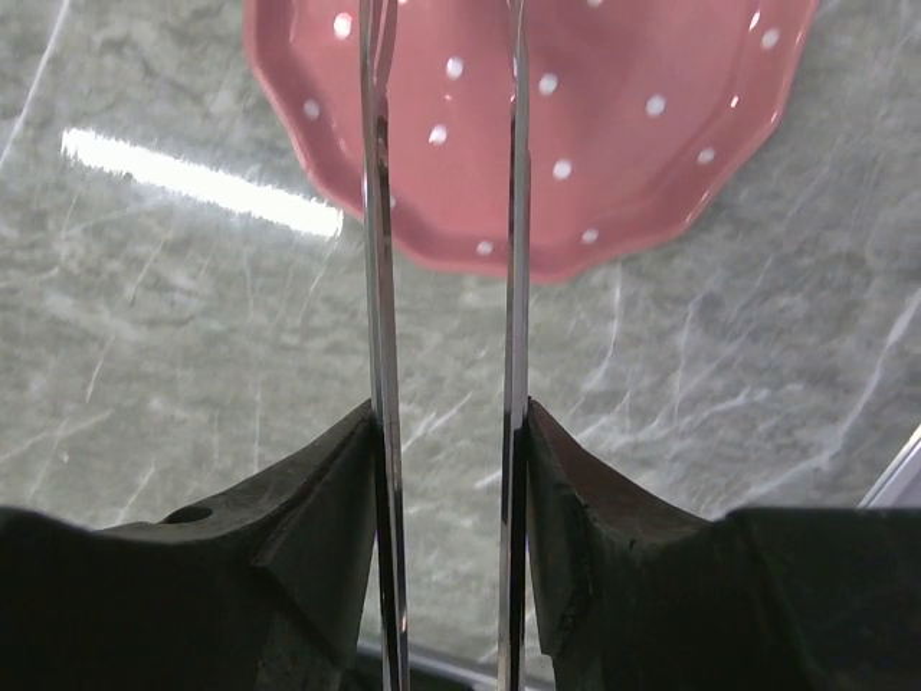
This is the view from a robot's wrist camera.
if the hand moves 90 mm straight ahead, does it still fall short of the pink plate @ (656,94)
yes
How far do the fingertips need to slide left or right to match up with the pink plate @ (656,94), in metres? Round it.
For the fingers to line up with the pink plate @ (656,94), the hand should shift 0.07 m right.
